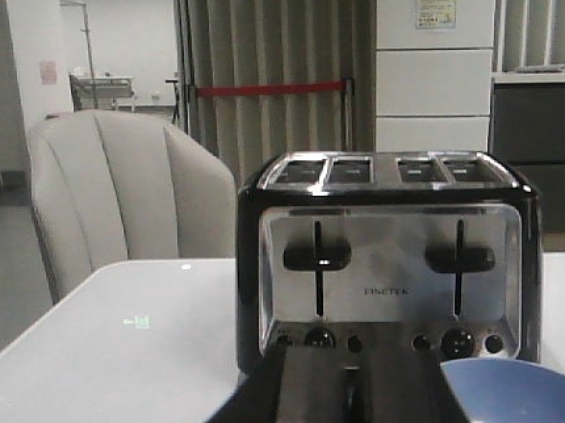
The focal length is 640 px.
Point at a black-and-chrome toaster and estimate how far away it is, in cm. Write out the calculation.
Position in the image: (368, 250)
Opposite edges: (238, 263), (541, 251)
Span in pixels = √((541 − 238)² + (263 − 251)²) = 303 px
Actual span ≈ 24.7 cm
Distance = focal length × actual span / span in pixels = 640 × 24.7 / 303 = 52.2 cm
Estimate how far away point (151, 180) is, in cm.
159.7
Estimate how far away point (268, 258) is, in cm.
52.9
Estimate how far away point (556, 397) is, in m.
0.463
